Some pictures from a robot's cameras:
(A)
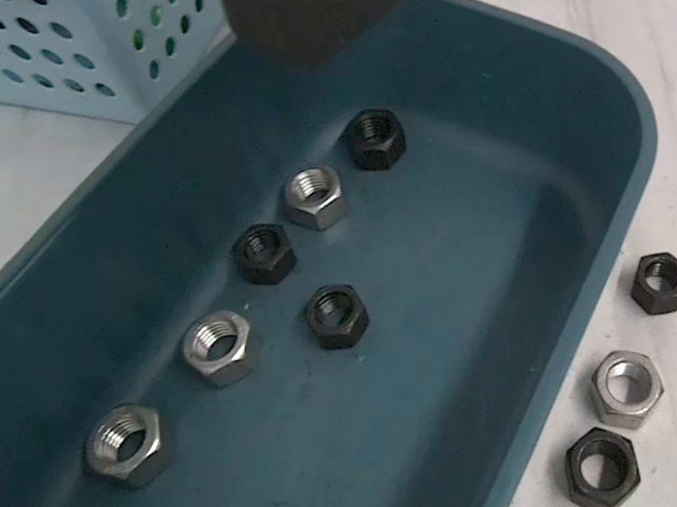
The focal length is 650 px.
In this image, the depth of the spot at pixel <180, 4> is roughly 32.0 centimetres.
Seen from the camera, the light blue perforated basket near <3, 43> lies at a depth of 31.1 centimetres.
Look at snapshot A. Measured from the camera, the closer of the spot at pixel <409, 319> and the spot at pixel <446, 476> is the spot at pixel <446, 476>.
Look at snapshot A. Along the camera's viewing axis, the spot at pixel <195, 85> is 25.2 centimetres out.
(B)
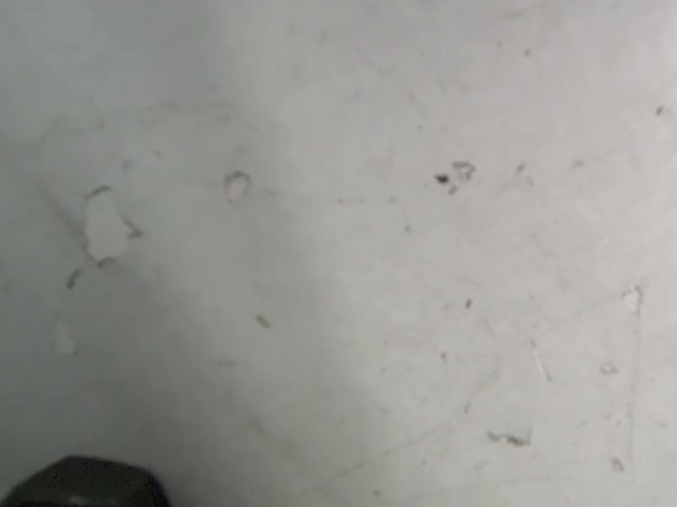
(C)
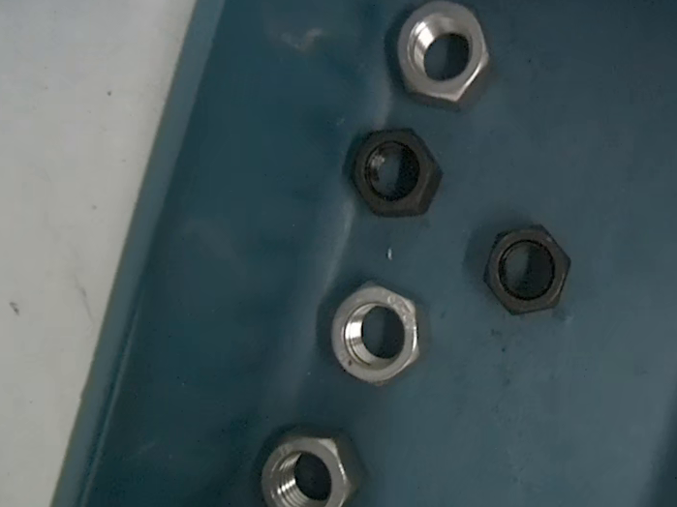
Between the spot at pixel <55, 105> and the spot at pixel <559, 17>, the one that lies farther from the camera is the spot at pixel <55, 105>.
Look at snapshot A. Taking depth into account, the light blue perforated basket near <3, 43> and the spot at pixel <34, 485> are 17.0 centimetres apart.
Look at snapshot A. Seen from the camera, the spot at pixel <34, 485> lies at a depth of 24.0 centimetres.
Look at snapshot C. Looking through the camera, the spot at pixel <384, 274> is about 18.0 centimetres away.
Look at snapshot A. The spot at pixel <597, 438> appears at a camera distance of 20.1 centimetres.
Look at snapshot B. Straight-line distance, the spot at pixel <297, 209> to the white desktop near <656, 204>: 4.8 centimetres.
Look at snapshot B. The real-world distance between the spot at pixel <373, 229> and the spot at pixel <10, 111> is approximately 4.7 centimetres.
